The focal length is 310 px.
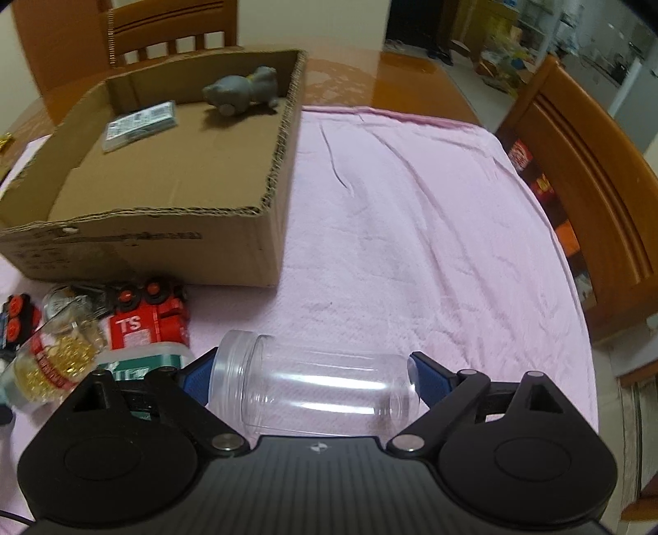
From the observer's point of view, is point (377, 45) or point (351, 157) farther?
point (377, 45)

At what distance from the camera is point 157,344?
0.466 ft

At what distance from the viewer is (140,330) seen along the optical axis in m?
0.156

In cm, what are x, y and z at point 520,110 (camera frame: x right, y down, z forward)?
(31.7, -27.2, 35.0)

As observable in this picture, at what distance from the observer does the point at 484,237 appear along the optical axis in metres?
0.231

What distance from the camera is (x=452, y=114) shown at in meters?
0.337

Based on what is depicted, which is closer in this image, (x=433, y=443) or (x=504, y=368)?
(x=433, y=443)

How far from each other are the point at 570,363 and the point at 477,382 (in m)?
0.189

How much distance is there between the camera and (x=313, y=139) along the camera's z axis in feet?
0.919

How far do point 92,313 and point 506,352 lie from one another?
29.9 centimetres

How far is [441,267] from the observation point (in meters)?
0.215

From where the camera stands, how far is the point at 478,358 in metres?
0.183

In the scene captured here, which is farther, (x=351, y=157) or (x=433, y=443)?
(x=351, y=157)

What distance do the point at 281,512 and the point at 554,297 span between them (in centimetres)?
27.2

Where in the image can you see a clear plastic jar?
(316, 384)

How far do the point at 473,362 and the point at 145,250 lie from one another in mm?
216

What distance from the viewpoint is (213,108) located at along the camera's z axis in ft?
0.943

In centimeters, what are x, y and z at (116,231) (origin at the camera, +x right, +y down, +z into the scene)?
(-11.0, -2.8, 13.7)
